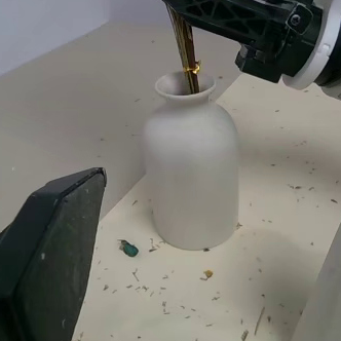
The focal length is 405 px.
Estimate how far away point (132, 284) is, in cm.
32.2
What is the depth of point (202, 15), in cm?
25.5
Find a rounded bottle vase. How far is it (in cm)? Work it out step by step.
Pixel: (190, 172)
Edges: (145, 160), (238, 160)
Apparent span = 238 - 145 = 93 px
Physical span: about 7.4 cm
Distance from the camera = focal length * physical span / apparent span = 405 * 7.4 / 93 = 32.2 cm
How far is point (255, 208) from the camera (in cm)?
38.6
